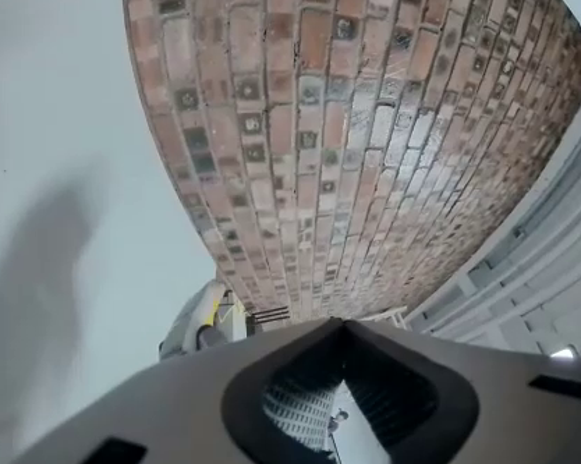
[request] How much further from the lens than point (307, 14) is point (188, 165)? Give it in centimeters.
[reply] 26.1
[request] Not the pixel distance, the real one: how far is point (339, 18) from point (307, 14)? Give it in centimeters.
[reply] 7.0
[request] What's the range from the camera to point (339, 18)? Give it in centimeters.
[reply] 30.8
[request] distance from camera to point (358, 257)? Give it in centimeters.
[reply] 107.6
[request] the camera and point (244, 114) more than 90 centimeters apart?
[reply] No
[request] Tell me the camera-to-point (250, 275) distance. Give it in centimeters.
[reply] 106.1
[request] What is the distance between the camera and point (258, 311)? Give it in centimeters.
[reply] 146.6
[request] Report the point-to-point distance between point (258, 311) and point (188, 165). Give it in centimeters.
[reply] 115.7
